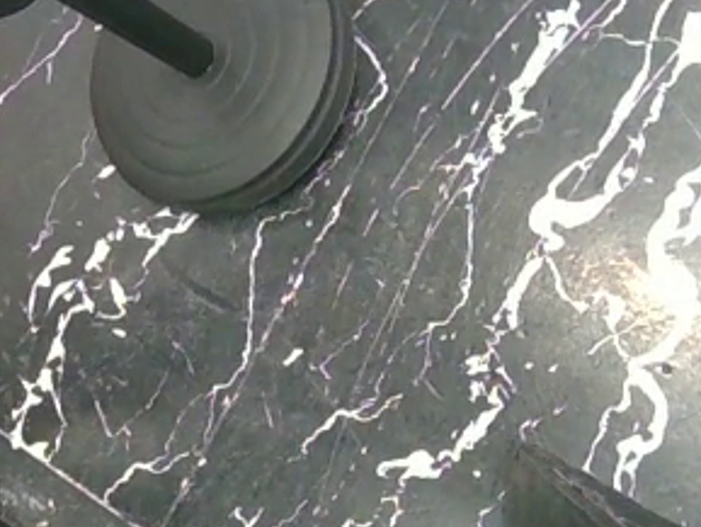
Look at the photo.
dist the surface at x=246, y=307 to the surface at x=639, y=312:
14 cm
camera depth of the surface at x=442, y=168:
36 cm
the surface at x=175, y=372 z-depth:
37 cm
the surface at x=374, y=377 range from camera:
35 cm
the surface at x=639, y=312 depth:
33 cm
the surface at x=175, y=372 to the surface at x=648, y=200 straight line:
19 cm
camera range to the surface at x=648, y=200:
34 cm
the surface at x=464, y=499 camera range:
33 cm
